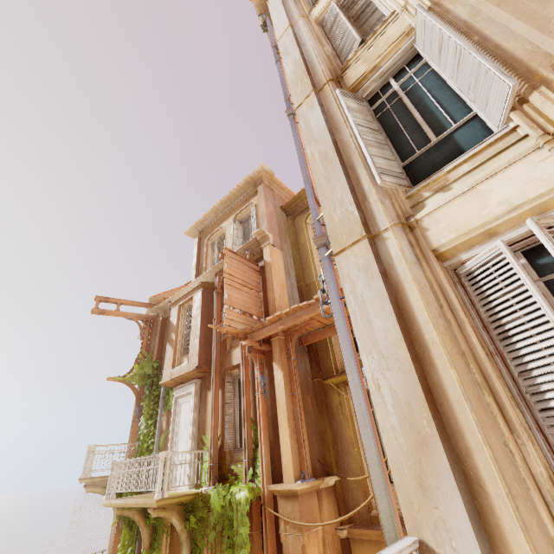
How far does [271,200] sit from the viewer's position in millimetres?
13078

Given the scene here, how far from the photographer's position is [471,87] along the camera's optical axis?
3.34 metres

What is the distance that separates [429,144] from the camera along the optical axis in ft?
12.4

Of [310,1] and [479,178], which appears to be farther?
[310,1]

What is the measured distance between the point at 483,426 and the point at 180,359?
39.9ft

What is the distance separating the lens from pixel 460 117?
11.9 feet

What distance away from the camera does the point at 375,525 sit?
23.2 ft

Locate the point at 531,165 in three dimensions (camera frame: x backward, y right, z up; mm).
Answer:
(-2600, 2384, 1044)

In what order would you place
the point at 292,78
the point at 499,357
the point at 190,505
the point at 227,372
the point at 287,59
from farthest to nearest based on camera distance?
1. the point at 227,372
2. the point at 190,505
3. the point at 287,59
4. the point at 292,78
5. the point at 499,357

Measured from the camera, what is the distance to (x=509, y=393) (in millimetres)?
2285

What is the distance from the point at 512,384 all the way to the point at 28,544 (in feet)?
426

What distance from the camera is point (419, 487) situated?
7.32ft

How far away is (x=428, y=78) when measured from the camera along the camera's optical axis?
420 cm

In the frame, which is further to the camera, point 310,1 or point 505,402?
point 310,1

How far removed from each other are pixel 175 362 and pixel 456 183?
12343 millimetres

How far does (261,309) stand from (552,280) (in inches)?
337

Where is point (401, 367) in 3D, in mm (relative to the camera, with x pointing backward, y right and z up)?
(-2629, 1179, -859)

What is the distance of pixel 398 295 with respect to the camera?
9.78 ft

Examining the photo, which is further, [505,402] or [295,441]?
[295,441]

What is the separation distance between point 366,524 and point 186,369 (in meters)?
7.83

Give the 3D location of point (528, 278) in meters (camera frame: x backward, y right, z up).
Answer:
(-2.33, 2.12, -0.01)

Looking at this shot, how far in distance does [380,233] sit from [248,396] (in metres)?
7.53

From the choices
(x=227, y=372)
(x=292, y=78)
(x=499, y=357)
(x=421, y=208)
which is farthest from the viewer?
(x=227, y=372)
